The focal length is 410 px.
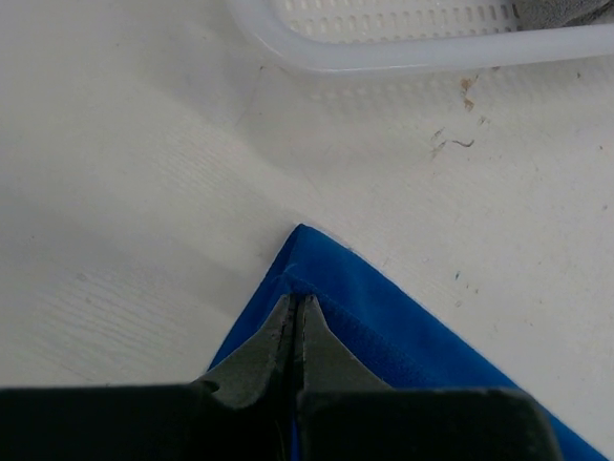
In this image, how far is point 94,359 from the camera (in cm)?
22.8

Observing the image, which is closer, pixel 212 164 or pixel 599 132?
pixel 212 164

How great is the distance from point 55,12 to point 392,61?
0.647ft

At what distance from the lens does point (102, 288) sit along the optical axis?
23.0cm

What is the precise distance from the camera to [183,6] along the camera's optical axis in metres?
0.245

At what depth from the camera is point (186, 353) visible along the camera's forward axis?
0.776 ft

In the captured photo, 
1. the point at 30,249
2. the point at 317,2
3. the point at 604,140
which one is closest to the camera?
the point at 30,249

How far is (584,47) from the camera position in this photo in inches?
6.85

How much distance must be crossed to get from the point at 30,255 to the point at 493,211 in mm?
285

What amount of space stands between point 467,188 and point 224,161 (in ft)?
0.533

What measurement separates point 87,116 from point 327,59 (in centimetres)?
15.4

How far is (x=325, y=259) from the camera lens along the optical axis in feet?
0.818

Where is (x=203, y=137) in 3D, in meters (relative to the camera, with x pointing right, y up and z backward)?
(-0.061, 0.055, -0.244)

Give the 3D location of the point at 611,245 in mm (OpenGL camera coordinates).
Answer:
(230, -11, -297)

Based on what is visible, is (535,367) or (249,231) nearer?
(249,231)

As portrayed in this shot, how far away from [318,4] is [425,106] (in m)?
0.095

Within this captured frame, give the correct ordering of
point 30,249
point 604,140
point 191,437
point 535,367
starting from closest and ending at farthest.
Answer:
point 191,437, point 30,249, point 535,367, point 604,140

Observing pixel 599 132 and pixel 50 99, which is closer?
pixel 50 99

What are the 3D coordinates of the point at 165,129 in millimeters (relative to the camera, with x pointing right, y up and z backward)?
(-82, 58, -240)

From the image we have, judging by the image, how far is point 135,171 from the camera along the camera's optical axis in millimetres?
236

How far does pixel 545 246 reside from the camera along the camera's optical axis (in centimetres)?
28.6

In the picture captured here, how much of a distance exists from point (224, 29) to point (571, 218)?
0.894 feet

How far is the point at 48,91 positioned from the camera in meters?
0.230
